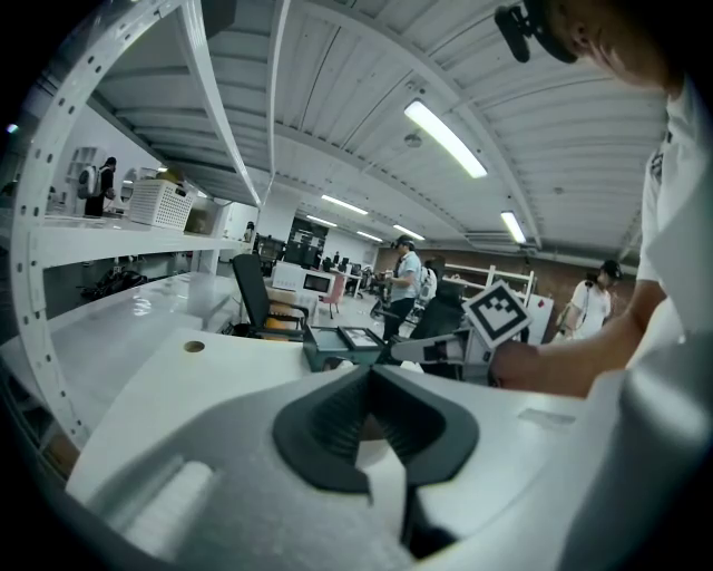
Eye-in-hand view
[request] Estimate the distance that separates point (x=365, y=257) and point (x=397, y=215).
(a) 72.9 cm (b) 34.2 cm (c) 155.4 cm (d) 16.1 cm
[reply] (c)
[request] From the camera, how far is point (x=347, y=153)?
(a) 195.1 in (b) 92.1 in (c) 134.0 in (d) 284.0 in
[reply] (b)
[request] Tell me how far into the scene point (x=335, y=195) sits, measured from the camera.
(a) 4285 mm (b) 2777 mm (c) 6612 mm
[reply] (a)
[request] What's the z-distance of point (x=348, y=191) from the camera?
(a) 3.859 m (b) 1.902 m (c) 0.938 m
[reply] (a)
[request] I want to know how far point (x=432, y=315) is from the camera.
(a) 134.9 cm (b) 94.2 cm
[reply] (a)
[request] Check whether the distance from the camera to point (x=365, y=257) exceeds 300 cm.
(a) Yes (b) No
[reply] (a)
